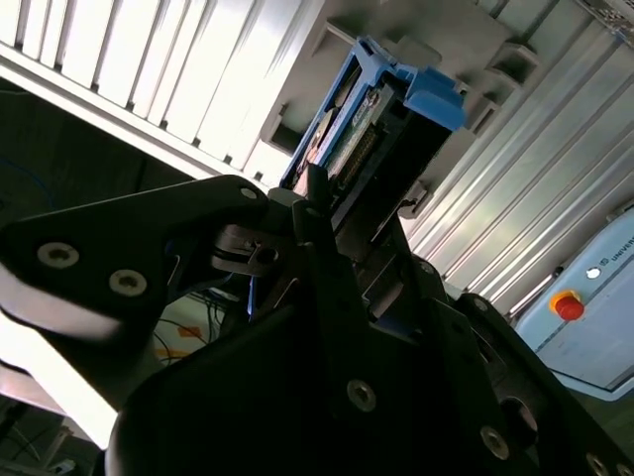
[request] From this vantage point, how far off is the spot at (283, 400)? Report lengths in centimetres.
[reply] 6.7 cm
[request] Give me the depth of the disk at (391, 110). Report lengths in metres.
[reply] 0.132 m
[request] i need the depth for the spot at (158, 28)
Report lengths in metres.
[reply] 0.386 m
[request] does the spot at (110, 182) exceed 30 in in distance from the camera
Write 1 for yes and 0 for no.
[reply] 1
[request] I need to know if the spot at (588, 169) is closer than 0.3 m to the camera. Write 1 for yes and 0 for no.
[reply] 0
